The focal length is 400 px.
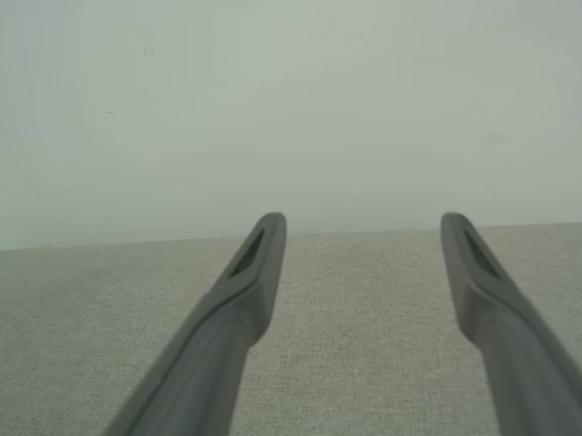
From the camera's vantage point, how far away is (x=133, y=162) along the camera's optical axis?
2.520 ft

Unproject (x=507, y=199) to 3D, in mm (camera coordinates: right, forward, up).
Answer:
(368, 619, 30)

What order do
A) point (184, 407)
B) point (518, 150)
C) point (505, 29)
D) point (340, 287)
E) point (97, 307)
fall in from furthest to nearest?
point (518, 150)
point (505, 29)
point (97, 307)
point (340, 287)
point (184, 407)

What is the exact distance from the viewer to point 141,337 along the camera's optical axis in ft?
1.22

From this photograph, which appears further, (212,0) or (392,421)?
(212,0)

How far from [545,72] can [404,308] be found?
45.3 cm

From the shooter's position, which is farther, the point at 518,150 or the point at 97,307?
the point at 518,150

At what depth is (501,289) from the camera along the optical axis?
7.4 centimetres

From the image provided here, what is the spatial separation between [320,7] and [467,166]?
0.34 metres

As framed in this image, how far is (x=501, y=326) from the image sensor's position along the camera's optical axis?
0.07m

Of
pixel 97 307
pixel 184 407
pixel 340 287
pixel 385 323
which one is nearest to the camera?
pixel 184 407

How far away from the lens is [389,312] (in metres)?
0.34

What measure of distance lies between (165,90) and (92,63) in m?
0.13

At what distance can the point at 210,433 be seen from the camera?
2.72 inches

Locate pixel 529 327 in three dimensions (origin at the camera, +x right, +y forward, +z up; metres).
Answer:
(0.043, 0.066, -0.020)

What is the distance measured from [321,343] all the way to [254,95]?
462mm

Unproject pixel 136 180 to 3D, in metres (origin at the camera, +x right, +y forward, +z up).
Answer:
(-0.281, 0.781, 0.070)

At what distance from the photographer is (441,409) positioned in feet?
0.81

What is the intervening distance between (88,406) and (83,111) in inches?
23.17

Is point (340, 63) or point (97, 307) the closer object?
point (97, 307)

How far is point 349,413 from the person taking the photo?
25.8cm

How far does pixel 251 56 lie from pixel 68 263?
0.39 meters

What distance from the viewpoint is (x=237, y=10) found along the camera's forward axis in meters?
0.61
